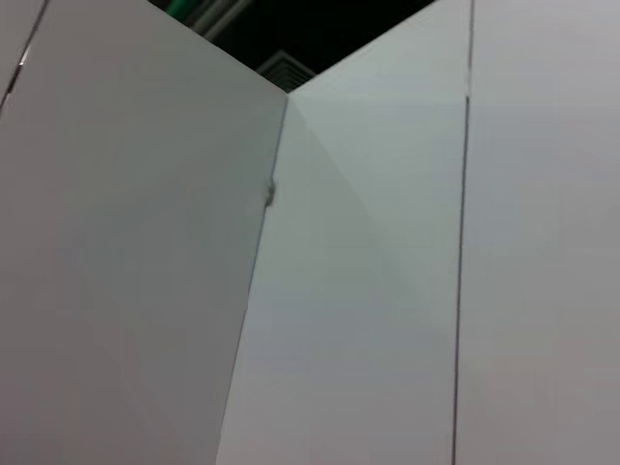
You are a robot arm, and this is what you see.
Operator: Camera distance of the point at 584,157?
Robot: 55.6 cm
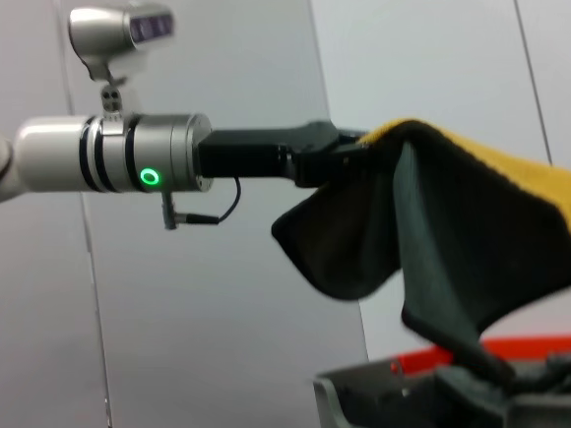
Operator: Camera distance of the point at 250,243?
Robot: 88.5 cm
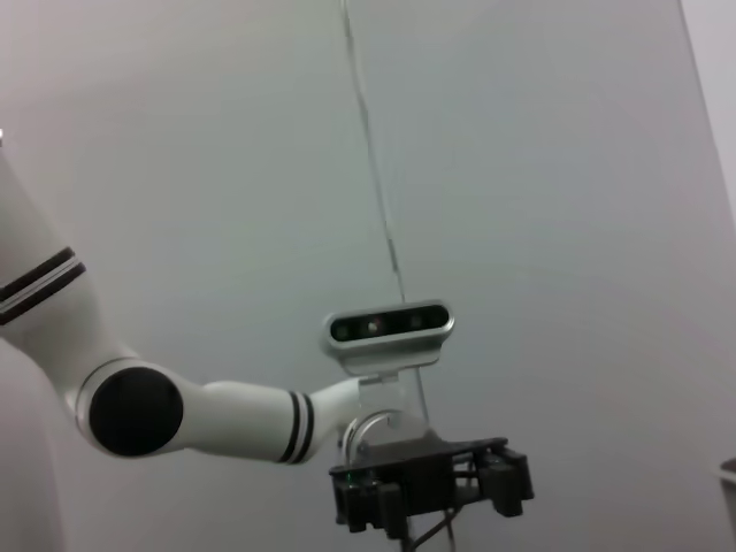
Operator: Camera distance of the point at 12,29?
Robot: 74.9 cm
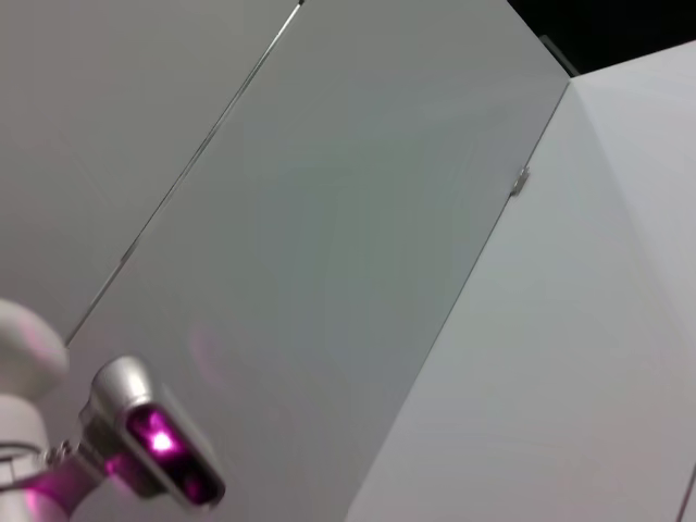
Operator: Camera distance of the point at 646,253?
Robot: 71.7 cm
